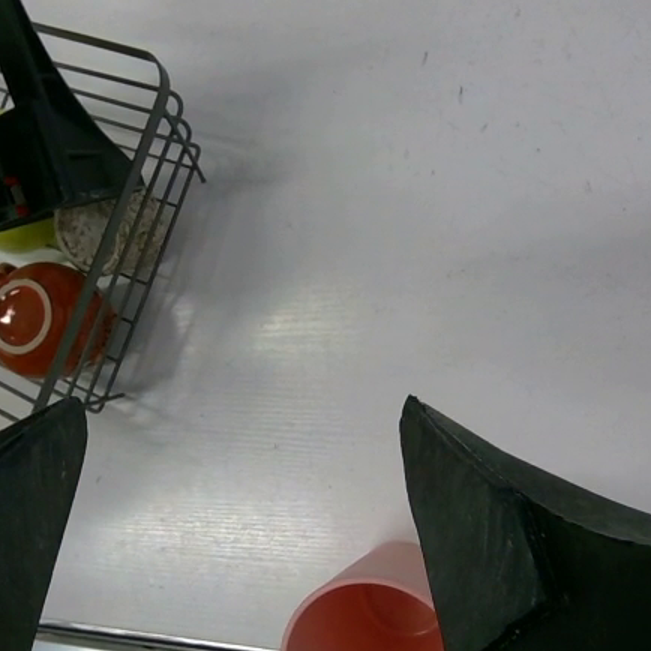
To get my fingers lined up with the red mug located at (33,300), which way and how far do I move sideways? Looks like 5.7 in left.
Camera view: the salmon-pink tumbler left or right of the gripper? Looks like right.
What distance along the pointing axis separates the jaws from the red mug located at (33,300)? Still 7.2 in.
